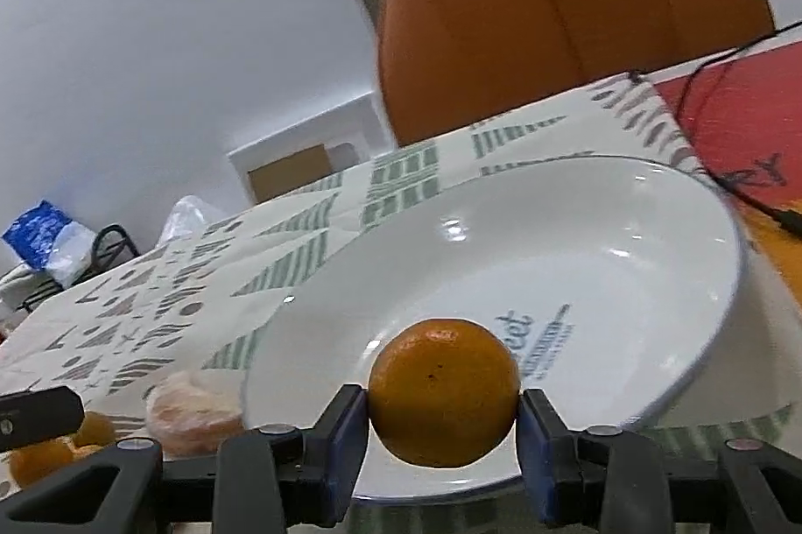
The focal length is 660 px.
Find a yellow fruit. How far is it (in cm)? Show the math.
Pixel: (444, 387)
Edge pixels: (443, 319), (443, 467)
Size in pixels = 467 - 319 = 148 px
Physical size ≈ 3.1 cm
Distance from the camera = focal length × physical size / size in pixels = 660 × 3.1 / 148 = 13.8 cm
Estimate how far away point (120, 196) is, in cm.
187.5
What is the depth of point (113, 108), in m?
1.75
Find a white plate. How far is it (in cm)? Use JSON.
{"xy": [604, 269], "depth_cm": 28.4}
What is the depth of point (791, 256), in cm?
25.8
